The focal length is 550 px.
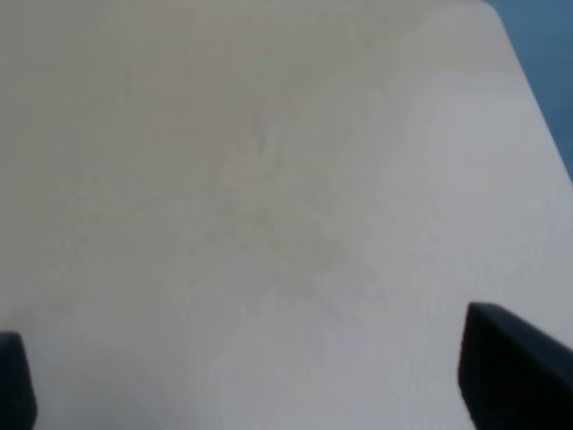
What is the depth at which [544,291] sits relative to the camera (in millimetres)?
408

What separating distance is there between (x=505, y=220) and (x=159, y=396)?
0.293 metres

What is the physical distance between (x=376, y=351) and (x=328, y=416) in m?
0.056

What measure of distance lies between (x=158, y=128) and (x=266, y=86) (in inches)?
4.21

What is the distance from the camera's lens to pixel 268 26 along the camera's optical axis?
22.08 inches

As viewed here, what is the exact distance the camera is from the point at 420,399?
360 mm

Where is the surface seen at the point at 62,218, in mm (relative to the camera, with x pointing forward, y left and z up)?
(426, 171, -3)

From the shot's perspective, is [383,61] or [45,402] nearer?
[45,402]

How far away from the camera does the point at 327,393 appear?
36.0 cm

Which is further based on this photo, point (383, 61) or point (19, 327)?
point (383, 61)

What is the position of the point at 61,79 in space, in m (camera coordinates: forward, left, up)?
(0.506, 0.202, 0.121)

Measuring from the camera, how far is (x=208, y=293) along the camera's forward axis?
0.396m

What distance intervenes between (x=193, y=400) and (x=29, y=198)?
0.681 feet

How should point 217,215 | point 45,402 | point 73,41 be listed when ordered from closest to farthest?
point 45,402, point 217,215, point 73,41

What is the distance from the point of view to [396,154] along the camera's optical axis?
47.5 cm

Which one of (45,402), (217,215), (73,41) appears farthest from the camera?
(73,41)

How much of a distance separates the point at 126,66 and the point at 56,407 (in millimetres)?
310

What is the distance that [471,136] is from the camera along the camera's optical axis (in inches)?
19.27

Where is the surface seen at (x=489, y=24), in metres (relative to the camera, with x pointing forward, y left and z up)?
(0.577, -0.209, 0.195)

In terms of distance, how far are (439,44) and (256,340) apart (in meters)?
0.355

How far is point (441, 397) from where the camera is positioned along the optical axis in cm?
36.2

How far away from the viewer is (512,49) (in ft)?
1.827
